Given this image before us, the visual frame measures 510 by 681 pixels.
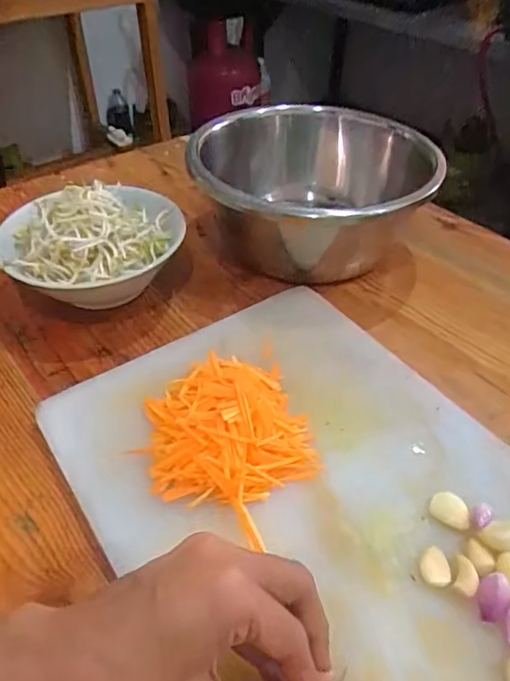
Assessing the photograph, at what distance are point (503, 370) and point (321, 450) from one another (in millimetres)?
173

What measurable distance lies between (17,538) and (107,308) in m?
0.211

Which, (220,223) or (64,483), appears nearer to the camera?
(64,483)

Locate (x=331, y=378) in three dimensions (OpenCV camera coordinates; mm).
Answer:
(57, 28, 394)

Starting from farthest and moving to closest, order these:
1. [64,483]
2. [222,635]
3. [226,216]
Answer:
[226,216], [64,483], [222,635]

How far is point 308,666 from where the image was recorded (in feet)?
0.730

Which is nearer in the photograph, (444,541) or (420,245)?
(444,541)

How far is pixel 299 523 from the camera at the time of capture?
311 mm

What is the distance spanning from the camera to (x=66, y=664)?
197 mm

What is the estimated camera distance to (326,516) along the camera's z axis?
1.032 feet

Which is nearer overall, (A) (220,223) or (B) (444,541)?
(B) (444,541)

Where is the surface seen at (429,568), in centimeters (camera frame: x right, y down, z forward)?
(9.6, 12.5, 29.2)

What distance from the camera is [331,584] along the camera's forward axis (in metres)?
0.287

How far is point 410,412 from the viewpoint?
37.1cm

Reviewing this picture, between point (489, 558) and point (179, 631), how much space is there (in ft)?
0.591

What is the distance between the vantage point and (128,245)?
0.437 m

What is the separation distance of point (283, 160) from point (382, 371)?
30.9cm

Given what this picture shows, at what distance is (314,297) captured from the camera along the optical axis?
44.8cm

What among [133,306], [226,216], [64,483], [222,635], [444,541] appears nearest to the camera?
[222,635]

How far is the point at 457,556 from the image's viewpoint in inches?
11.53

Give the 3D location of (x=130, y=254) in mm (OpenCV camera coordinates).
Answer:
(-102, -70, 434)

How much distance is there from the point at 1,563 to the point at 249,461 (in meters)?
0.155

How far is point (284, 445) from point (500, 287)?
287 millimetres
